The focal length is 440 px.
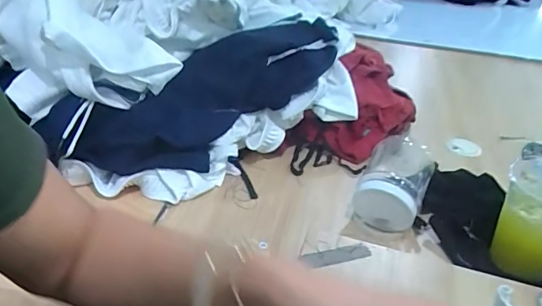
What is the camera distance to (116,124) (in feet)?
2.205

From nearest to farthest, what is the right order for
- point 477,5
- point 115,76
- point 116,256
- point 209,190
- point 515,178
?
point 116,256
point 515,178
point 115,76
point 209,190
point 477,5

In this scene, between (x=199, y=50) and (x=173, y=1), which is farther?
(x=199, y=50)

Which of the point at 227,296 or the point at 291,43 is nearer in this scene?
the point at 227,296

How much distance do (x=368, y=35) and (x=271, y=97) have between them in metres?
0.761

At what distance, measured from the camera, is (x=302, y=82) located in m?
0.788

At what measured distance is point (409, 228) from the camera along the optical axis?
2.149 feet

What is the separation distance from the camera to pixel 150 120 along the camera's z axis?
667 millimetres

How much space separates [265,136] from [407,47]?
81.6cm

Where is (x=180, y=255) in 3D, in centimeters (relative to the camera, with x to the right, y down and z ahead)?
(-6.7, 7.5, 32.7)

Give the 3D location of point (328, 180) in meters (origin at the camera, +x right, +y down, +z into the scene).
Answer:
(0.101, 0.050, 0.787)

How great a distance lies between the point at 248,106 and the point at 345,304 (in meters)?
0.545

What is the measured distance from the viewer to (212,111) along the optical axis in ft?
2.412

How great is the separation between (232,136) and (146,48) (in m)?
0.193

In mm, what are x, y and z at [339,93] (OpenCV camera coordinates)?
(127, -110, 818)

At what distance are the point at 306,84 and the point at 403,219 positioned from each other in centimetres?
29.0

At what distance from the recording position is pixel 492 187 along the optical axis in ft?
2.296

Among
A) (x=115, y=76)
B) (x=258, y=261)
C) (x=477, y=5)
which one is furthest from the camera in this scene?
(x=477, y=5)

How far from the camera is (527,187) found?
0.565m

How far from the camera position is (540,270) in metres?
0.603

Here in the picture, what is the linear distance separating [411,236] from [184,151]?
0.366m

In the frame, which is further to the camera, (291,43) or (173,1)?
(291,43)

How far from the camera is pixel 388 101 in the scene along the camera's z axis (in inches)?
33.30
